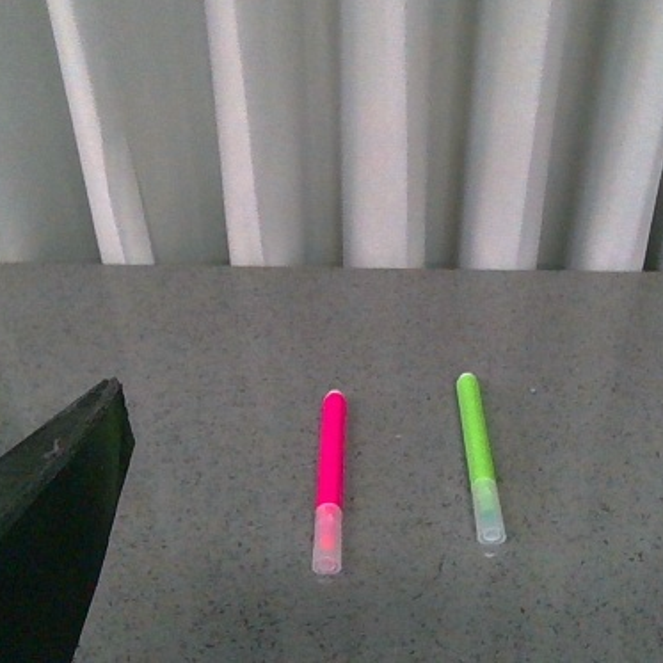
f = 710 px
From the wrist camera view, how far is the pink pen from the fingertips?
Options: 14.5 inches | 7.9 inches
14.5 inches
